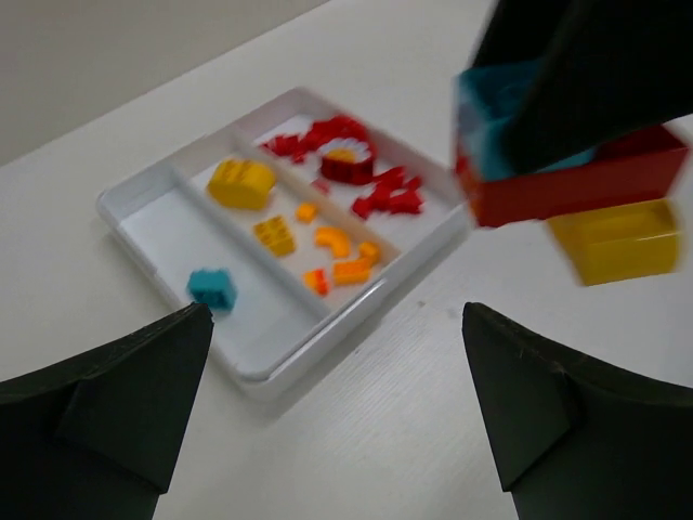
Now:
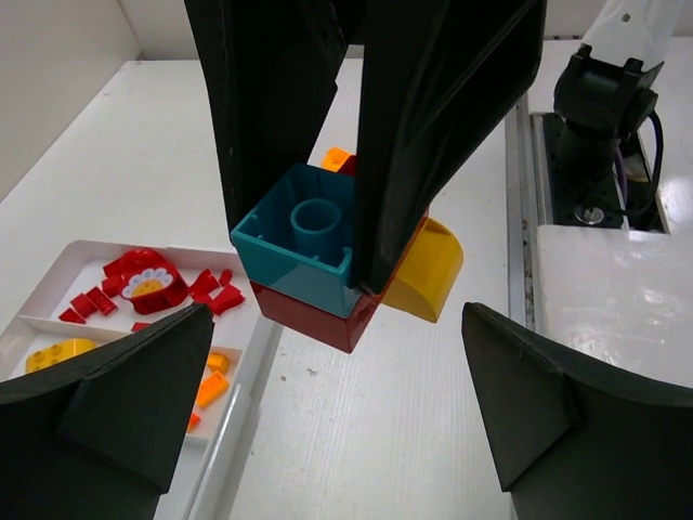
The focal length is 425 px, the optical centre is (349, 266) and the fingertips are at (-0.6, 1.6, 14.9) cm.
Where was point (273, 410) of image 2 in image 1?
[397, 325]
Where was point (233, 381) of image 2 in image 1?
[377, 276]
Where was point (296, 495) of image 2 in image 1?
[379, 412]
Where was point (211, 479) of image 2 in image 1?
[310, 351]
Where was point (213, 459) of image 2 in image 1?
[321, 335]
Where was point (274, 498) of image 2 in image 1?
[357, 402]
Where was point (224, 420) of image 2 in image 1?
[351, 305]
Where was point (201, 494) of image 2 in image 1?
[295, 358]
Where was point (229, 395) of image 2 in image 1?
[366, 286]
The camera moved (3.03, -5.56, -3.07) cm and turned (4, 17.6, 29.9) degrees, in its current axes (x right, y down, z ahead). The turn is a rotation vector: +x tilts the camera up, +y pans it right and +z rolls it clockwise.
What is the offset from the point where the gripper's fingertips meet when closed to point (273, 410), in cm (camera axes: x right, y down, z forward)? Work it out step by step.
Match in image 1: (397, 325)
Lens distortion: small
Corrected for the turn = (397, 325) rotated by (-4, -17.6, -29.9) degrees = (302, 356)
Shift in y = 356 - 410 = -54 px
Pixels from centre = 356 - 266 = 90 px
Depth = (focal length * move down - pixels from centre * move ahead) / shift = (425 * (-5.56) - 90 * (-3.07)) / (-54) = (-2363 - (-276.3)) / (-54) = -2086.7 / (-54) = 38.6 cm
Right of the camera = (x - centre x) * depth / focal length = (273 - 349) * 38.6 / 425 = -6.9 cm
Down from the camera = (y - centre y) * depth / focal length = (410 - 266) * 38.6 / 425 = 13.1 cm
From the fingertips = (right, down, depth) - fingertips = (-6.9, 13.1, 38.6) - (-0.6, 1.6, 14.9) = (-6.3, 11.5, 23.7) cm
If I closed now, would that point be between the fingertips? no
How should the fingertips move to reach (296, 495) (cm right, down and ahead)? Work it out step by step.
Match in image 1: (379, 412)
Lens distortion: small
Corrected for the turn = (379, 412) rotated by (-4, -17.6, -29.9) degrees = (331, 443)
Shift in y = 443 - 495 = -52 px
Pixels from centre = 443 - 266 = 177 px
Depth = (focal length * move down - pixels from centre * move ahead) / shift = (425 * (-5.56) - 177 * (-3.07)) / (-52) = (-2363 - (-543.39)) / (-52) = -1819.61 / (-52) = 35.0 cm
Right of the camera ~ -4.4 cm
Down from the camera ~ 19.1 cm
From the fingertips = (right, down, depth) - fingertips = (-4.4, 19.1, 35.0) - (-0.6, 1.6, 14.9) = (-3.8, 17.5, 20.1) cm
If I closed now, would that point be between the fingertips? no
